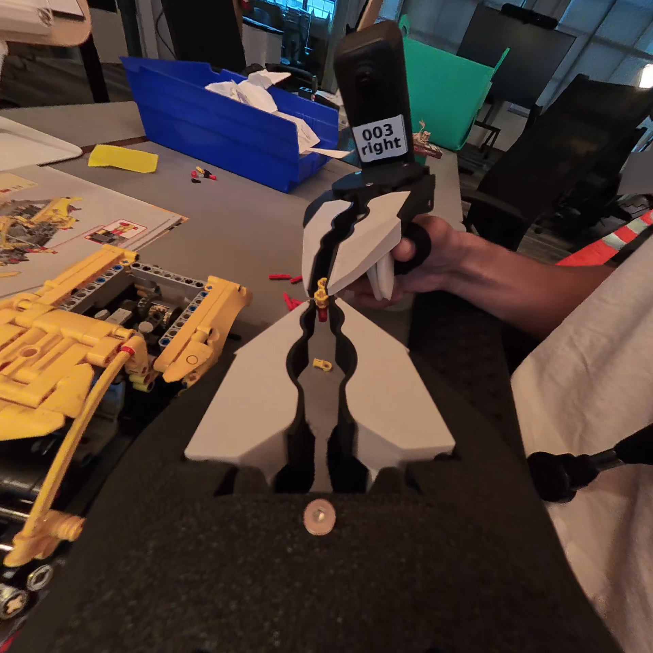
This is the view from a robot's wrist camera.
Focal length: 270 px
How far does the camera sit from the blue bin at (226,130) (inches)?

16.3

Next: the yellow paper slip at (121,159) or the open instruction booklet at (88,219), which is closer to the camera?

open instruction booklet

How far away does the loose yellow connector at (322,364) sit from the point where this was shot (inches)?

9.1

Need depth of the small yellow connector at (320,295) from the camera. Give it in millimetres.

139

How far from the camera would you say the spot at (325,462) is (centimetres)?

18.4

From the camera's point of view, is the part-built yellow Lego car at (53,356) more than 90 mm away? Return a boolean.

true

